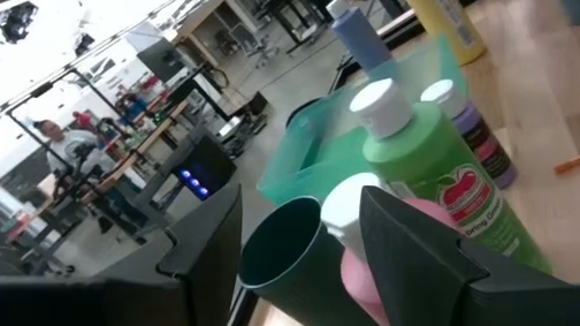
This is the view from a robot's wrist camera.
Question: is it lined up with the green bottle near x=418, y=154 within 0.027 m or not
Options: Yes | No
Answer: No

Question: is it lined up with the pink bottle near x=338, y=213 within 0.03 m or not
Options: No | Yes
Answer: Yes

Question: is it lined up with the dark cup near x=311, y=285 within 0.04 m or not
Options: Yes | No
Answer: No

Question: Would a 0.18 m advance of the TCP along its approach vector fall short of the green bottle near x=418, y=154?
Options: Yes | No
Answer: No

Question: How much reach is still needed along the approach axis to get level with the pink bottle near x=338, y=213?
Answer: 0.019 m.

